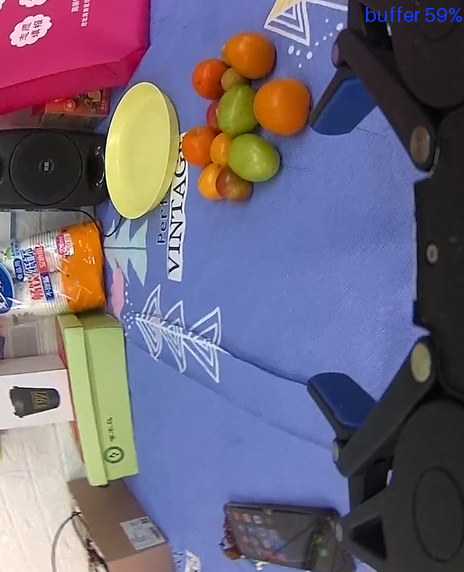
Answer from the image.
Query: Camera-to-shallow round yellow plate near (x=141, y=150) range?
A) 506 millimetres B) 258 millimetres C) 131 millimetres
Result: A
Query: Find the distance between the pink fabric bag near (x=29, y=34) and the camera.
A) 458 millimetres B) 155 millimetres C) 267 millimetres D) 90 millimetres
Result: A
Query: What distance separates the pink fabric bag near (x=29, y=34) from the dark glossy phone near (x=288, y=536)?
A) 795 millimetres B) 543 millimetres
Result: A
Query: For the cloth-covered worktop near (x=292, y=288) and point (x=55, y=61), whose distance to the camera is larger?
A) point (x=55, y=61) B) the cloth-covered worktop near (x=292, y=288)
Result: A
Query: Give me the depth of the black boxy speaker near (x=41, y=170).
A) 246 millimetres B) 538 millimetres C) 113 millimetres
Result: B
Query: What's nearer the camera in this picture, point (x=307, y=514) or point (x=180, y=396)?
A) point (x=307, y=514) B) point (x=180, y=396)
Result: A
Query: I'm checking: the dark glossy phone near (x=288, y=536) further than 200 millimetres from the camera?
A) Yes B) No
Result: A
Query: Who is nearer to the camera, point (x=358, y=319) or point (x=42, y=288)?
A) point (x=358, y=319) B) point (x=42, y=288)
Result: A
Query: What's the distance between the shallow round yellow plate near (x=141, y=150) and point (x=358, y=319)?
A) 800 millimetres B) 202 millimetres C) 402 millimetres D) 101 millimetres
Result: C
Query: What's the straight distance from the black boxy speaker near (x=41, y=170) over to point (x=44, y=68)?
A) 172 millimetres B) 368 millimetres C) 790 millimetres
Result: A
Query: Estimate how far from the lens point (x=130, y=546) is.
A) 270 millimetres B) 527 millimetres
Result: B
